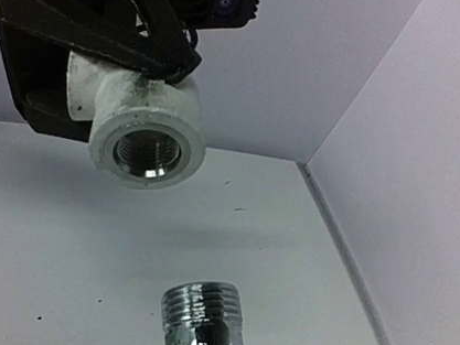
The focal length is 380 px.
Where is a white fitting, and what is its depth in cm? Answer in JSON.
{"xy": [147, 138], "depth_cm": 12.2}
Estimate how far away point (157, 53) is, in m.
0.114
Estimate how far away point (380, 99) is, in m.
0.686
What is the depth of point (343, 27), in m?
0.613
